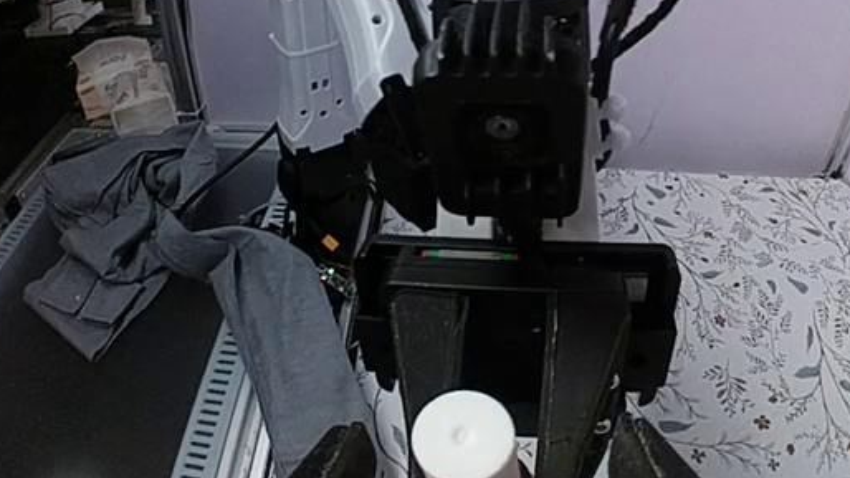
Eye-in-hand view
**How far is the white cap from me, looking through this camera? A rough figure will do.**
7 centimetres

